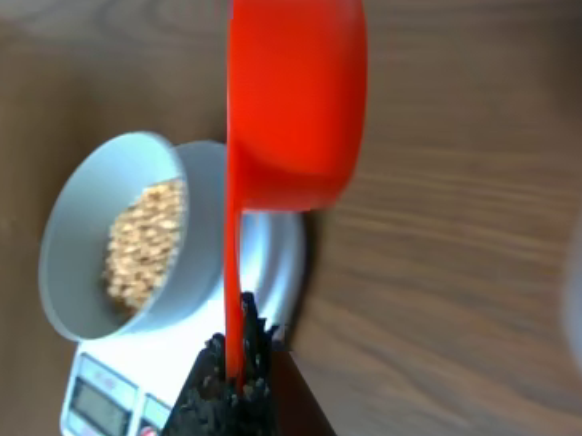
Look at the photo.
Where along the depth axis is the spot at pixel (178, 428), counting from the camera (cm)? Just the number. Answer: 7
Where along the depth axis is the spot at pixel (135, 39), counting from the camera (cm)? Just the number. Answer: 48
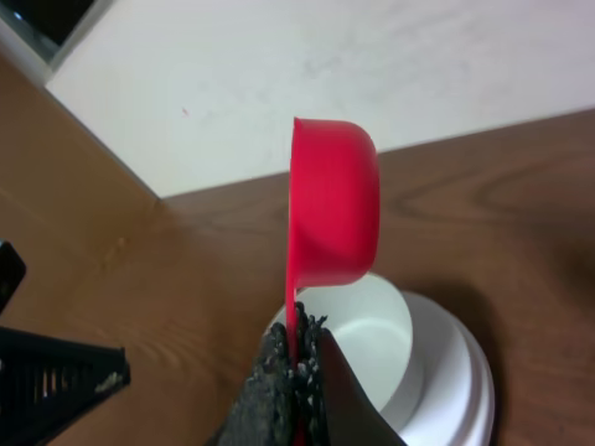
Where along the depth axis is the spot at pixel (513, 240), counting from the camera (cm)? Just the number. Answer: 34
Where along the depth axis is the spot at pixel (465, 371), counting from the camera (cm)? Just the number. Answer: 25
